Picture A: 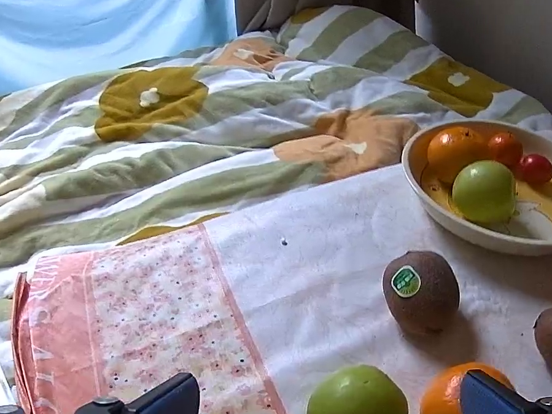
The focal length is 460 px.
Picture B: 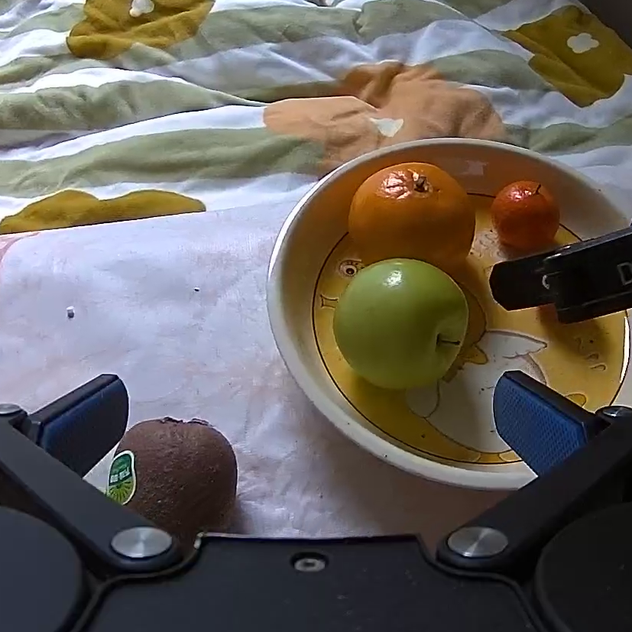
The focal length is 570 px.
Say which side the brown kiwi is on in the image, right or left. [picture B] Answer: left
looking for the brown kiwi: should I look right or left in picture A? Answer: right
